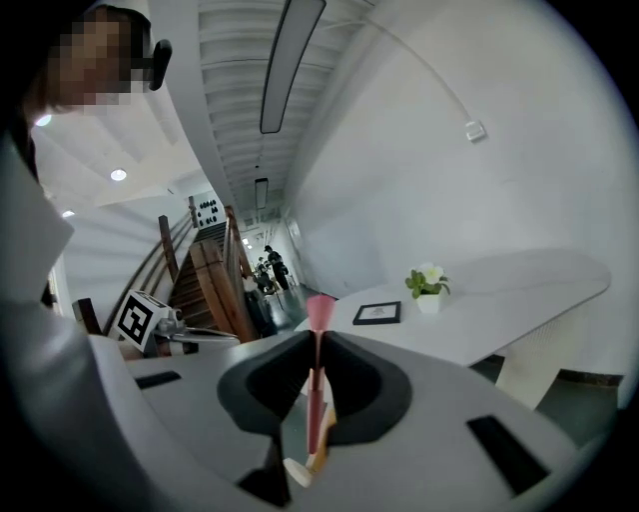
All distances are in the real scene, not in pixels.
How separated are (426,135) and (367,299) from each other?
963 mm

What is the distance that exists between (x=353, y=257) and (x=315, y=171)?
124.1cm

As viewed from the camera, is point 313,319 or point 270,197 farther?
point 270,197

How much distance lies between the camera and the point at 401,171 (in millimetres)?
859

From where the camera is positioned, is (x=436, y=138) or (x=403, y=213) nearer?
(x=436, y=138)

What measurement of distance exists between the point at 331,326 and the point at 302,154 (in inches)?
91.60

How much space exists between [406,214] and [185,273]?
323.1 centimetres

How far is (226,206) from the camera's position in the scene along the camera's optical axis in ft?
8.477

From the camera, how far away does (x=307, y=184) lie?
2181 millimetres

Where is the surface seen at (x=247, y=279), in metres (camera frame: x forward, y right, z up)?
(2.270, -1.194, -0.385)

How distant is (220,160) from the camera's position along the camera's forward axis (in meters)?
1.424

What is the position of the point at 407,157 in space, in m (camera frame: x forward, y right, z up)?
(0.779, 0.552, 0.625)

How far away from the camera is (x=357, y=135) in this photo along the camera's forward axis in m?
1.040

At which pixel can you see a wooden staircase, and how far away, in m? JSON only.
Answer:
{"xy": [205, 275], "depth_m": 0.747}

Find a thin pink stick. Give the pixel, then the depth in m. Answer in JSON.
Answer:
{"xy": [319, 310], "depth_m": 0.117}

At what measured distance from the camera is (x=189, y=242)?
303.1cm

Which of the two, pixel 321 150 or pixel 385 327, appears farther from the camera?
pixel 321 150

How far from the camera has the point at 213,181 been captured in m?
1.720

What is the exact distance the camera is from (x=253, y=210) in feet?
12.021
